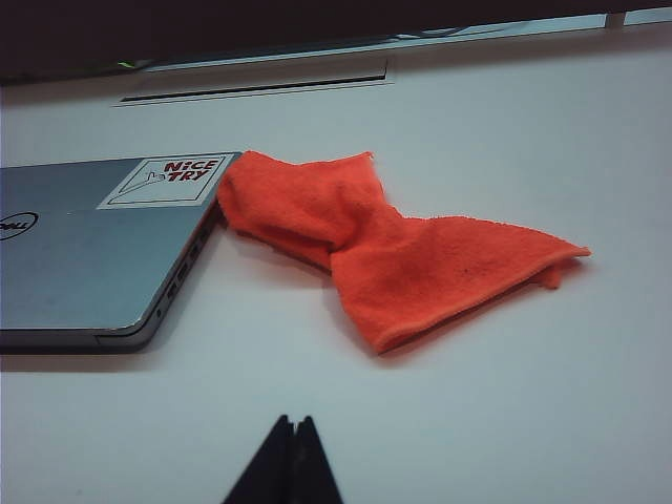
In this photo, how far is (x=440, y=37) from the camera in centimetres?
73.1

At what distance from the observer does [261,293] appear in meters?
0.31

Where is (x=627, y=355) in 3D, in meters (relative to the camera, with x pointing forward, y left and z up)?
(0.243, -0.145, -0.053)

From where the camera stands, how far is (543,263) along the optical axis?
286 mm

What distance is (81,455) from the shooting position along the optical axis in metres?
0.23

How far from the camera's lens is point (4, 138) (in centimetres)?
61.3

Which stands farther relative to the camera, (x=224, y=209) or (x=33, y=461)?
(x=224, y=209)

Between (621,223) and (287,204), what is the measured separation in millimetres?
228

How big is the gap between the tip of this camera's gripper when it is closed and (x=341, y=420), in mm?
144

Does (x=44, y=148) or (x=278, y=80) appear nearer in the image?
(x=44, y=148)

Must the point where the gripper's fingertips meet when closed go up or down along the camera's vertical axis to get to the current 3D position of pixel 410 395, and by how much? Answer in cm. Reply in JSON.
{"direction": "down", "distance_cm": 3.5}

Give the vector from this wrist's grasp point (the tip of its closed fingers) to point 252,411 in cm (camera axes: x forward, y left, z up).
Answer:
(14.7, 3.6, -4.4)

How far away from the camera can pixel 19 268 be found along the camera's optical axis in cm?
33.3

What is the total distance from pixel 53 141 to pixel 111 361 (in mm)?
419

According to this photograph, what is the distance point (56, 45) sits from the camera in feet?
2.52

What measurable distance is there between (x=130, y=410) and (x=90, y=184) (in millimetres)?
252

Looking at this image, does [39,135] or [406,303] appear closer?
[406,303]

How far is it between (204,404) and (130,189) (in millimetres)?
233

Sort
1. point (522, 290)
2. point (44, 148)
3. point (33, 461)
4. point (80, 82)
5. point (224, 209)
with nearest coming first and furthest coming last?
point (33, 461) < point (522, 290) < point (224, 209) < point (44, 148) < point (80, 82)

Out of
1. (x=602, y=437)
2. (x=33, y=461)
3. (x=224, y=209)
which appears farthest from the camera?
(x=224, y=209)

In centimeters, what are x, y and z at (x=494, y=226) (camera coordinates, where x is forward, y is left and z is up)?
(31.4, -10.0, 1.6)

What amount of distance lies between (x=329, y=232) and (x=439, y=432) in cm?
14.0

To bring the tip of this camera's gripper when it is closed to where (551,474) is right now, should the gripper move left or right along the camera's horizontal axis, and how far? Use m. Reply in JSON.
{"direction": "right", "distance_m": 0.097}

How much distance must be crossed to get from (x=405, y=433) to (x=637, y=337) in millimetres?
134

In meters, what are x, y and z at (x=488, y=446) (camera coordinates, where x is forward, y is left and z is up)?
(0.214, -0.065, -0.087)

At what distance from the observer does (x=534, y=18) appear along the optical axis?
67.5cm

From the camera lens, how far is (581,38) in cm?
65.5
